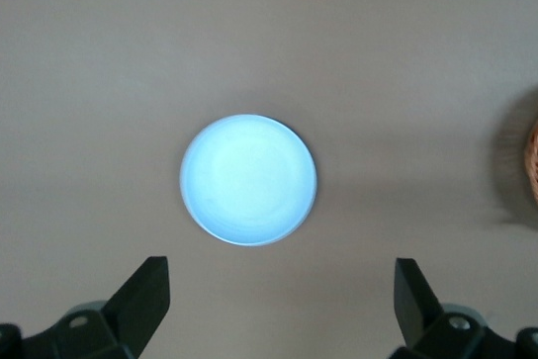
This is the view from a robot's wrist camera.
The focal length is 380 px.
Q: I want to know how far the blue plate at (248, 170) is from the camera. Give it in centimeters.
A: ~58.7 centimeters
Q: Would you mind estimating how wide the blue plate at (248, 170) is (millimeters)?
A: ~202 millimeters
